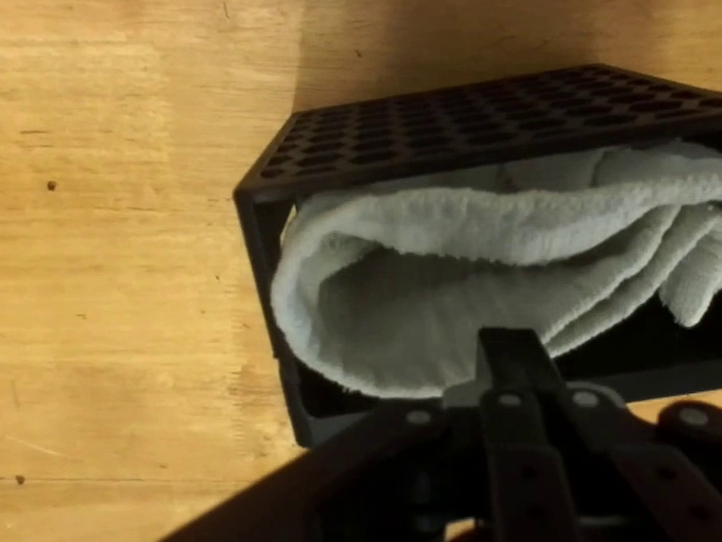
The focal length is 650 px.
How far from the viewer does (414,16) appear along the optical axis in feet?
0.901

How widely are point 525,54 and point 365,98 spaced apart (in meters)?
0.071

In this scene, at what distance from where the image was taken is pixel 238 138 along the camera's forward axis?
0.295 meters

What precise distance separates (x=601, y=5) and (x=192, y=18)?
0.170 metres

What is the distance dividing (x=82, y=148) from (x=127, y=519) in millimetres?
212

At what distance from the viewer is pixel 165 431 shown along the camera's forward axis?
35.5 cm

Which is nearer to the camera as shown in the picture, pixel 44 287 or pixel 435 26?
pixel 435 26

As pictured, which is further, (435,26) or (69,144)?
(69,144)

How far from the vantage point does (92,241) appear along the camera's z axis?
31.5 centimetres

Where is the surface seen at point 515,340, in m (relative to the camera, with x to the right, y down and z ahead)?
(0.037, 0.017, 0.156)

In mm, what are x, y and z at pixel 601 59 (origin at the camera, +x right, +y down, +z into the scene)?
(103, -91, 279)

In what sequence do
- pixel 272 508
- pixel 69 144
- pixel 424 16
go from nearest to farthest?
pixel 272 508 < pixel 424 16 < pixel 69 144

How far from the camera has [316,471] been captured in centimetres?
10.4

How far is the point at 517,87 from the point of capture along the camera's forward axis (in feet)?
0.846

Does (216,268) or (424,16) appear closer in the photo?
(424,16)

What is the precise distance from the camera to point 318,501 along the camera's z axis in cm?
9.6

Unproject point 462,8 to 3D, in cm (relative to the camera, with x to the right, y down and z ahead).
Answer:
(4.2, -10.9, 27.3)

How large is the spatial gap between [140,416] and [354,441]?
0.270m

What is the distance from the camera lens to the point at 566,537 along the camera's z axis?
0.081 metres

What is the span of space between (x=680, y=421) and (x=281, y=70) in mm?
223

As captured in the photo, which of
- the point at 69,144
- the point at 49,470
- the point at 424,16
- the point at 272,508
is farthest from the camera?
the point at 49,470

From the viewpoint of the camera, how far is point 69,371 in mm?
342

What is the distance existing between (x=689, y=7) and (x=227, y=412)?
29.0cm
